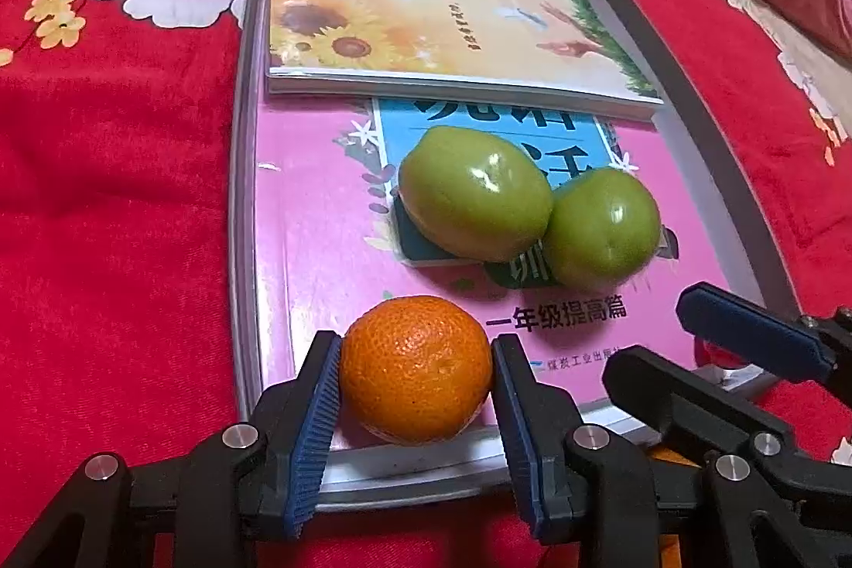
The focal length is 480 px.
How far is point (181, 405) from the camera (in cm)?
11.7
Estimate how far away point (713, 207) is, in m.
0.22
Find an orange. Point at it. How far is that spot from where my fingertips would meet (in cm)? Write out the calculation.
Where the fingertips would meet: pixel (420, 346), depth ≈ 13.1 cm
Orange: pixel (415, 357), depth ≈ 10.5 cm
Ahead = object depth - fingertip depth = 10.5 - 13.1 = -2.6 cm
Right of the fingertips ≈ -0.1 cm
Down from the fingertips ≈ -0.4 cm
Straight-line distance = √(ahead² + right² + down²) = √((-2.6)² + (-0.1)² + (-0.4)²) = 2.6 cm
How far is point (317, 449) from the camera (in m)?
0.09
